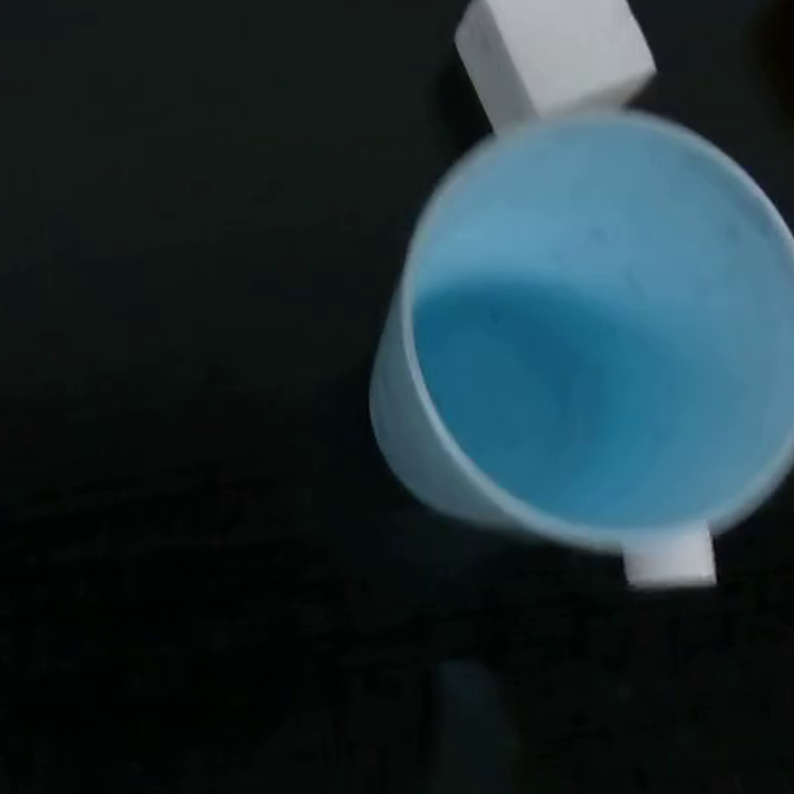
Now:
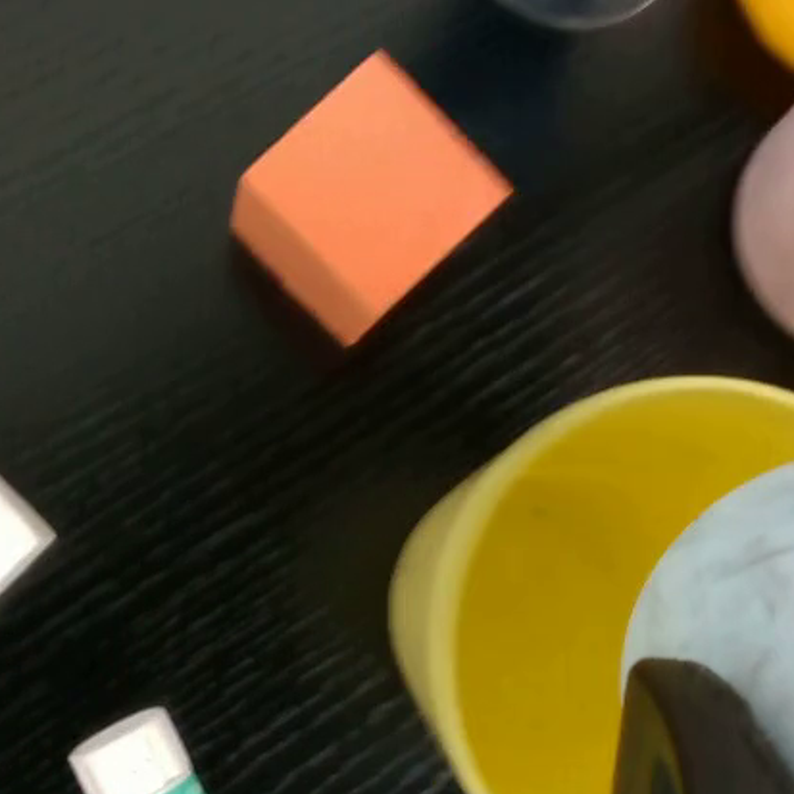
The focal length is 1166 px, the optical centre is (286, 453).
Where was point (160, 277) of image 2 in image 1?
[715, 28]
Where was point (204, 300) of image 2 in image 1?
[742, 57]
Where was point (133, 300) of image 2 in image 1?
[690, 35]
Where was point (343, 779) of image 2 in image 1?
on the gripper
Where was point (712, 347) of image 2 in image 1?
out of view
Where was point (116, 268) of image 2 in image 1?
[685, 9]
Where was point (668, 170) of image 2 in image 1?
out of view
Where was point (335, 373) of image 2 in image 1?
out of view
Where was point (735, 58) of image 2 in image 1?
out of view
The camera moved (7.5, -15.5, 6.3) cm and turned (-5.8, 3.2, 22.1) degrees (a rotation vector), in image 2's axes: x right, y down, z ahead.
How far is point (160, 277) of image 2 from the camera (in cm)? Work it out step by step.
Same point in image 1: (715, 28)
Lens distortion: small
Without the rotation = (715, 28) rotated by (5.8, -3.2, -22.1) degrees = (444, -226)
Disparity in y = -226 - 277 = -503 px
Pixels from centre = -226 - 453 = -679 px
Depth = (focal length * move down - pixels from centre * move ahead) / disparity = (1166 * (-15.5) - (-679) * 6.3) / (-503) = (-18073 - (-4277.7)) / (-503) = -13795.3 / (-503) = 27.4 cm
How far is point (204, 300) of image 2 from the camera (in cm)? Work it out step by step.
Same point in image 1: (742, 57)
Lens distortion: small
Without the rotation = (742, 57) rotated by (5.8, -3.2, -22.1) degrees = (480, -207)
Disparity in y = -207 - 300 = -507 px
Pixels from centre = -207 - 453 = -660 px
Depth = (focal length * move down - pixels from centre * move ahead) / disparity = (1166 * (-15.5) - (-660) * 6.3) / (-507) = (-18073 - (-4158)) / (-507) = -13915 / (-507) = 27.4 cm
